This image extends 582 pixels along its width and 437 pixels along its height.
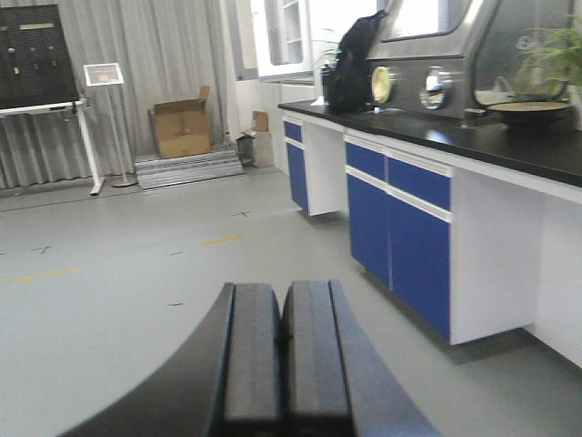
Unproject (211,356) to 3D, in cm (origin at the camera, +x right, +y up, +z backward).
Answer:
(-1.4, -3.1, -8.8)

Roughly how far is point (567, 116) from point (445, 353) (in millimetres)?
862

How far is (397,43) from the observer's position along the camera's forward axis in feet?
5.90

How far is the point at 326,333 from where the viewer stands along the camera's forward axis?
0.10 meters

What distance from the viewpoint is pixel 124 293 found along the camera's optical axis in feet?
7.27

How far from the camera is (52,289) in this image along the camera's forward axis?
7.647 feet

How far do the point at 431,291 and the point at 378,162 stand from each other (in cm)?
52.4

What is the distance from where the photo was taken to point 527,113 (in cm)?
127.2

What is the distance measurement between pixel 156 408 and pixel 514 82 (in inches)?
67.35

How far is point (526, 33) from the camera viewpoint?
148.1 centimetres

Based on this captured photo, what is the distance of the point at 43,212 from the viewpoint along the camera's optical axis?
3.74 meters

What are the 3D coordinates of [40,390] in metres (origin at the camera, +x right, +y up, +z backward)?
(-0.839, -0.667, -1.579)

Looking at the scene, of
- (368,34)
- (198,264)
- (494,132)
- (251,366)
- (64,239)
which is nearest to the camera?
(251,366)

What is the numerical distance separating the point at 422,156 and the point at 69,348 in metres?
1.54

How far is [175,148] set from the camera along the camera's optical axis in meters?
4.37

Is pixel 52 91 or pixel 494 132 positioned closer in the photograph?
pixel 494 132

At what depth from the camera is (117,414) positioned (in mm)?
71

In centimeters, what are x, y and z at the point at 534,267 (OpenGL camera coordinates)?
(82.9, -22.4, -148.3)

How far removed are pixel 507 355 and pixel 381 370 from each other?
1.70m

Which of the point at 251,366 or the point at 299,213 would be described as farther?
the point at 299,213

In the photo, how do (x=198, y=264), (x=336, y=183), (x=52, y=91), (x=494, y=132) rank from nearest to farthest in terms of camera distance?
(x=494, y=132)
(x=198, y=264)
(x=336, y=183)
(x=52, y=91)

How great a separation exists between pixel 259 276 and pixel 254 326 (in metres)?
2.20

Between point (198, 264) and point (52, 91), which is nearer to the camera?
point (198, 264)
